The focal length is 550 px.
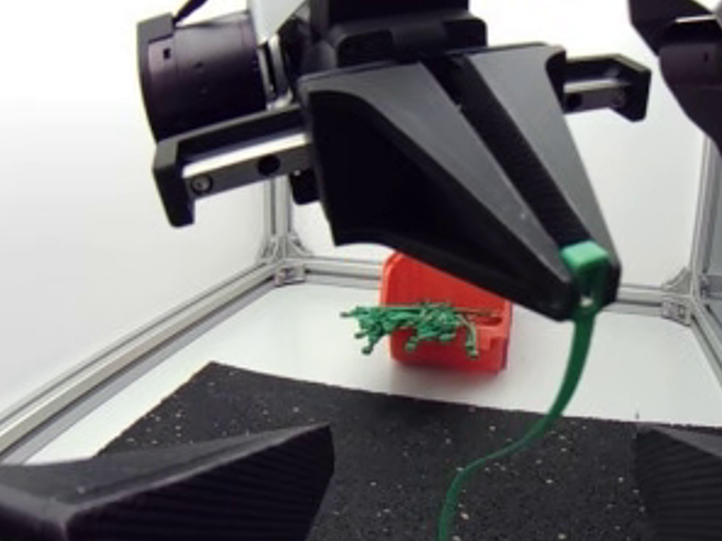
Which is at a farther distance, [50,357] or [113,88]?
[113,88]

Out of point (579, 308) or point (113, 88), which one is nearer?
point (579, 308)

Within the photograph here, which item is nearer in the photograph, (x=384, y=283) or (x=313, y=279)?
(x=384, y=283)

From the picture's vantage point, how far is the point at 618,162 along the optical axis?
0.774m

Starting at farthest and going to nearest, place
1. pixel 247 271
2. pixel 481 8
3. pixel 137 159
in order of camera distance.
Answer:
1. pixel 247 271
2. pixel 481 8
3. pixel 137 159

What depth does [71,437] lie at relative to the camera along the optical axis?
1.624 feet

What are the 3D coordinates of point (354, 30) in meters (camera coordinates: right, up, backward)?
(-0.004, 0.071, -0.154)

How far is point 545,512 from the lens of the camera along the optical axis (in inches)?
14.26

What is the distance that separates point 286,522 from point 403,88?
10.0 centimetres

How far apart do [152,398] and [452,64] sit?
1.753 ft

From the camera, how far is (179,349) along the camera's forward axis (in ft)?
2.290

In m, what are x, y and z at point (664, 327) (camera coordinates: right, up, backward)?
(0.440, -0.084, -0.718)

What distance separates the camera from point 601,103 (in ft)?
0.571

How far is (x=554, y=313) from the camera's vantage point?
0.323 ft

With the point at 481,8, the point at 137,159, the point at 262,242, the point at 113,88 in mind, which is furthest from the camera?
the point at 262,242

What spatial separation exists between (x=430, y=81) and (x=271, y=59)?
11.6 centimetres

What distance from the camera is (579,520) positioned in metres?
0.348

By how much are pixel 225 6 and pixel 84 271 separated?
1.486ft

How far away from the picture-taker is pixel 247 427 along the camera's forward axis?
49.8 centimetres

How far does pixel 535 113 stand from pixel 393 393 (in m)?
0.484

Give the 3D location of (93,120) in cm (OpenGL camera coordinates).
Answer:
(-31.8, 17.1, -57.8)

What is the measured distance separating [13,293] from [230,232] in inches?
16.59

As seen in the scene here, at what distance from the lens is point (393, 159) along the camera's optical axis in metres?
0.149
